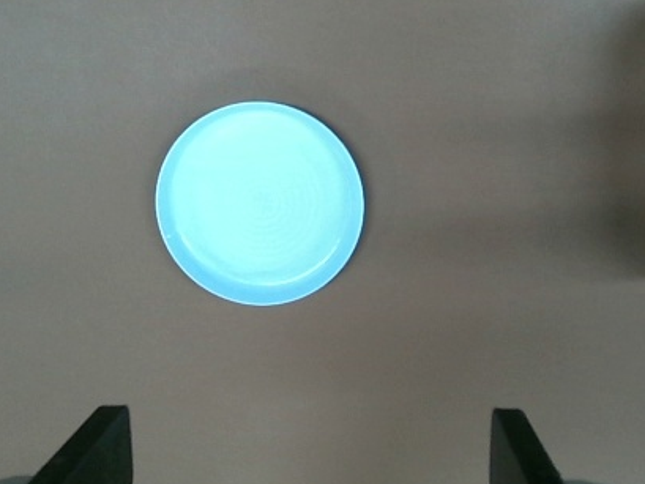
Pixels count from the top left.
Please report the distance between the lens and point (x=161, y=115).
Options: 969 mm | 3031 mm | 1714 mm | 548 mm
548 mm
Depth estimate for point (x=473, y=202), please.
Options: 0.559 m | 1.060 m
0.559 m
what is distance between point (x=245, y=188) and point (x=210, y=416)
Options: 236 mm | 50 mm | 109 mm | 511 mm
236 mm
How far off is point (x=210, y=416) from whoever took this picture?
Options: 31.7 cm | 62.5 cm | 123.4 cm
62.5 cm
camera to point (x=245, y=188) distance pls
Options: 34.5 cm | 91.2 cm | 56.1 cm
56.1 cm
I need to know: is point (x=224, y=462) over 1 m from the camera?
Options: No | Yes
No
